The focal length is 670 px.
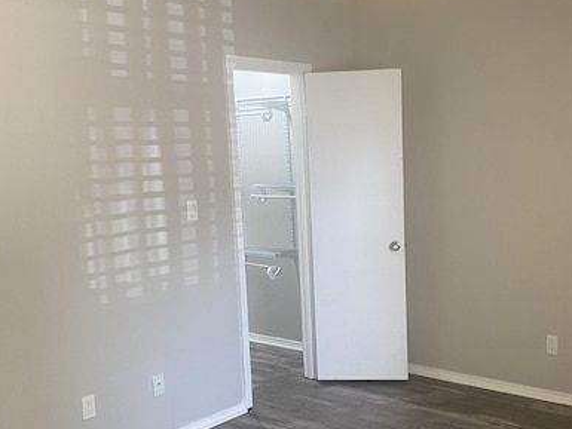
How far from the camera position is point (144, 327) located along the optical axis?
3602mm

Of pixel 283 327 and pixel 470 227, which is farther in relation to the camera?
pixel 283 327

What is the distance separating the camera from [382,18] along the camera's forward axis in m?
4.62

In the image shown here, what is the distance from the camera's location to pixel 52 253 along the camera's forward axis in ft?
10.6

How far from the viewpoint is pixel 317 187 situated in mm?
4451

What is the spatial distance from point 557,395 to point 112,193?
2.84 meters

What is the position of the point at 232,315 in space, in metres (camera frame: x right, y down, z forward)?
(-0.32, 0.61, 4.03)

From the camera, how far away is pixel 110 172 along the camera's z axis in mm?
3427

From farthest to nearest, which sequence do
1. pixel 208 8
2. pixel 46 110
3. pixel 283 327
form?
1. pixel 283 327
2. pixel 208 8
3. pixel 46 110

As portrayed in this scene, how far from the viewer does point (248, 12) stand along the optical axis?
13.4 ft

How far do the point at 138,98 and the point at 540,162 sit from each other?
232 cm

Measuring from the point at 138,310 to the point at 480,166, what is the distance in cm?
225

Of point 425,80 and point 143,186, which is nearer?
point 143,186

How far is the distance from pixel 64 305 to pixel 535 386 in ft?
9.18

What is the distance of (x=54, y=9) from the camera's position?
323 centimetres

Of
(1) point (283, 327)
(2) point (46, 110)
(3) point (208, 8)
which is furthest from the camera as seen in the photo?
(1) point (283, 327)

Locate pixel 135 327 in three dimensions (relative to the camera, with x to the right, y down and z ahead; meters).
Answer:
(-0.78, 0.59, 3.56)

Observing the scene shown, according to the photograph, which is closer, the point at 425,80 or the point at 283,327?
the point at 425,80

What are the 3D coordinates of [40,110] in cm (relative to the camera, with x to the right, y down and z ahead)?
(-111, -47, 318)

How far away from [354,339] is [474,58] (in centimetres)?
200

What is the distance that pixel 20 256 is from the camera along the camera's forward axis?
3.11m

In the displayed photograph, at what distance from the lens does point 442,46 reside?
14.2 feet

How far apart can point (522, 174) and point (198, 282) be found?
2.05 m
